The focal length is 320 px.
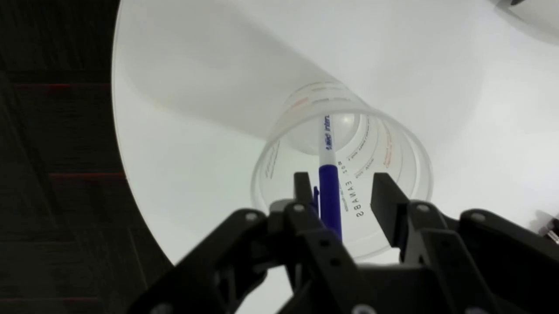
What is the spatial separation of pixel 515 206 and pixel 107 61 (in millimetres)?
945

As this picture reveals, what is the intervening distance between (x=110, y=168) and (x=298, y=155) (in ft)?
3.139

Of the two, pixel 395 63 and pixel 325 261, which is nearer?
pixel 325 261

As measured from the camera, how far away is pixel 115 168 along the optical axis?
1.020 metres

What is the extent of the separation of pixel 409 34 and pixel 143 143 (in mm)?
216

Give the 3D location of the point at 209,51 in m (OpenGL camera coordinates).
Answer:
(-0.051, 0.076, -0.227)

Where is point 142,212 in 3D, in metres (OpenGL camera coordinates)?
(-0.121, -0.047, -0.277)

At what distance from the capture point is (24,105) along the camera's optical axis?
36.45 inches

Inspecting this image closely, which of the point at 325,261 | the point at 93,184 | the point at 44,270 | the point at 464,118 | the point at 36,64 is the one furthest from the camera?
the point at 44,270

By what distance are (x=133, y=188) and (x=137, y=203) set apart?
1.5 centimetres

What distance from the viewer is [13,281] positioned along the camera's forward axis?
1259mm

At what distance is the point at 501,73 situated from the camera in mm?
246

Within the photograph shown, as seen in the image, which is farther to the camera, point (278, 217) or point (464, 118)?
point (464, 118)

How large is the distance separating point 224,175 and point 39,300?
59.53 inches

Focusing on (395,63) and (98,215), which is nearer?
(395,63)

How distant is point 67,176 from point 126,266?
1.350ft

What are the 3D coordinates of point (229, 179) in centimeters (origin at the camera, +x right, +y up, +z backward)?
(-4.6, -1.8, -27.7)

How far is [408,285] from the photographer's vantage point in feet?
0.289

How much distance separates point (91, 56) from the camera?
2.825 feet

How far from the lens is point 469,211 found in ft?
0.407

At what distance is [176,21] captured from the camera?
215mm

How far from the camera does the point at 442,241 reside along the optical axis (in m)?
0.097

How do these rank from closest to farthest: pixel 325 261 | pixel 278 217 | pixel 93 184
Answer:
1. pixel 325 261
2. pixel 278 217
3. pixel 93 184
